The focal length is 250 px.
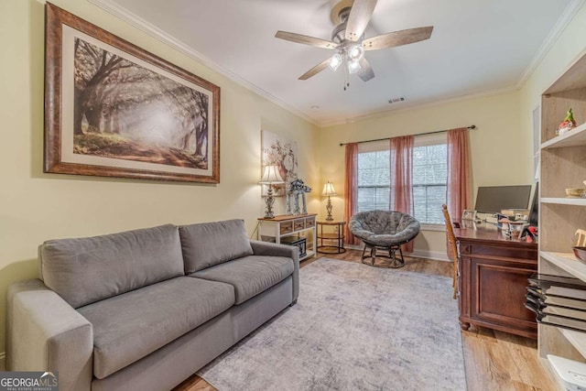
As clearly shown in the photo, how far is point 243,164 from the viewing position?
3.57 metres

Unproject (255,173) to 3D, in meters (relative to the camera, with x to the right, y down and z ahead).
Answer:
(-0.57, -0.34, 3.80)

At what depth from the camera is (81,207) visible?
6.46 feet

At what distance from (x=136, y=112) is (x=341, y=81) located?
2.62 meters

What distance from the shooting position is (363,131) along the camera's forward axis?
16.8 feet

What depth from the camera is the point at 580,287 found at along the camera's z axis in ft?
4.78

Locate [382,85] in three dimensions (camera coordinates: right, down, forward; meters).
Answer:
(1.33, -1.64, 3.67)

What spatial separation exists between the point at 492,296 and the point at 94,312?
280cm

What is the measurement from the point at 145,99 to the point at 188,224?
130 cm

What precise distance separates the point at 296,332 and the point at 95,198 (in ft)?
6.59

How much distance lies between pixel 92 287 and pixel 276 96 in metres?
3.55

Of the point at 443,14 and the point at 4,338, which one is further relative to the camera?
the point at 443,14

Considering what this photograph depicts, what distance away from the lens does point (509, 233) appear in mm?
2078

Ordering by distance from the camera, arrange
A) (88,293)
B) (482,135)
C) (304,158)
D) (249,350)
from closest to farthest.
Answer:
(88,293), (249,350), (482,135), (304,158)

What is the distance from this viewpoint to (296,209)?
15.0 ft

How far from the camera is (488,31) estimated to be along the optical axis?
8.07 ft

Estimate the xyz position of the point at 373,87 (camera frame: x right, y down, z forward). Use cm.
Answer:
(122, -164, 374)

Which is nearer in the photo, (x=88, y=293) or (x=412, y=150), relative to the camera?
(x=88, y=293)

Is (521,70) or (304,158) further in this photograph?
(304,158)

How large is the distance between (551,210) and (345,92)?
3006 mm

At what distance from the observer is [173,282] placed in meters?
1.92

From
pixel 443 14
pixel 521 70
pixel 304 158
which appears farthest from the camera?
pixel 304 158

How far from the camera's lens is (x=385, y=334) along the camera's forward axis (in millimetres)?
2031
